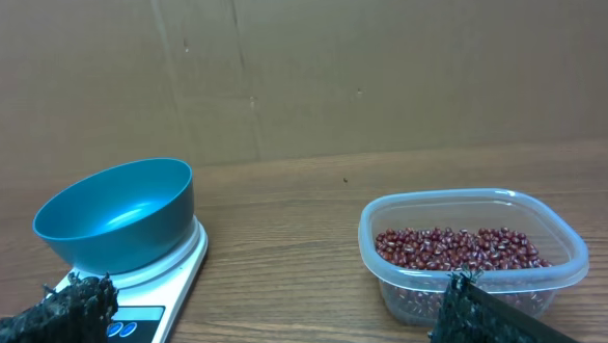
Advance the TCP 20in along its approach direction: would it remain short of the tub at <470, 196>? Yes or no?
No

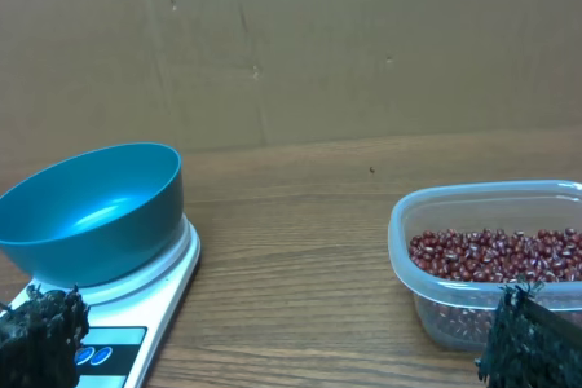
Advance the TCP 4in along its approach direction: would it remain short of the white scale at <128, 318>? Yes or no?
Yes

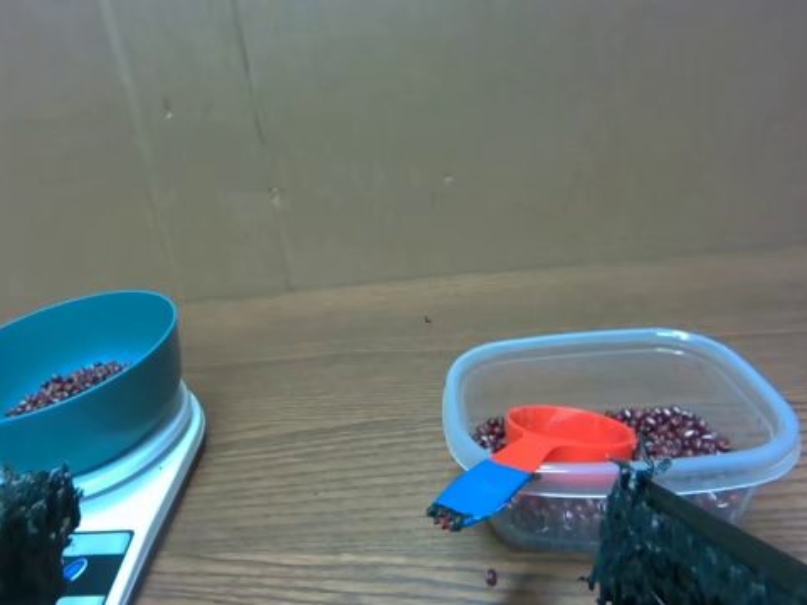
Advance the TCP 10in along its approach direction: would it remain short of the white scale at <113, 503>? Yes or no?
No

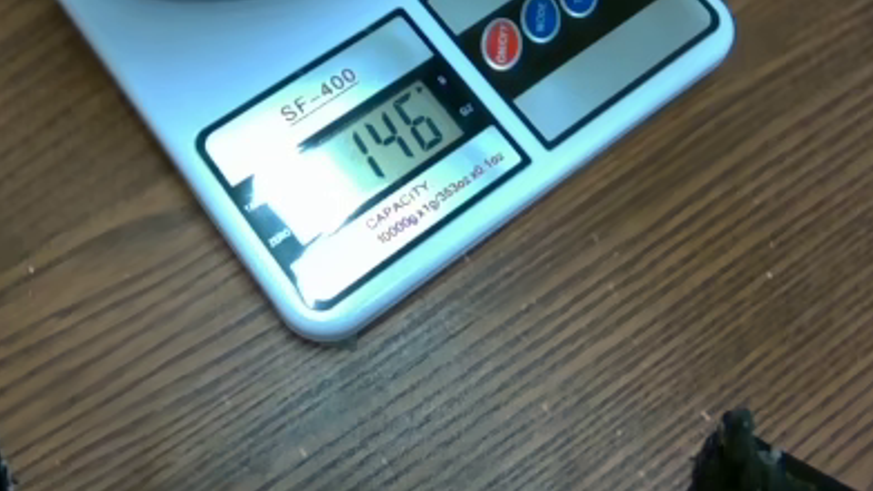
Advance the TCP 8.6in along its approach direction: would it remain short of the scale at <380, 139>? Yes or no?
No

